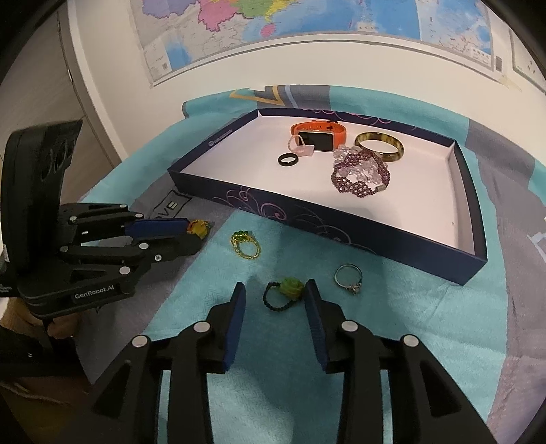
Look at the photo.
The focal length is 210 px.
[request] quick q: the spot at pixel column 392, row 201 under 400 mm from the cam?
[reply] Yes
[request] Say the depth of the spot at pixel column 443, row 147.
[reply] Roughly 17.8 cm
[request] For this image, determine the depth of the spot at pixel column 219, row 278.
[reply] Roughly 14.4 cm
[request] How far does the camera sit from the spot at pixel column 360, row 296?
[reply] Roughly 11.6 cm
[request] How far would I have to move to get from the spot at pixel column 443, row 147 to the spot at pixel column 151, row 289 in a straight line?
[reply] Roughly 34.7 cm
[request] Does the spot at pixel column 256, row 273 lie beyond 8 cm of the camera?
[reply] Yes
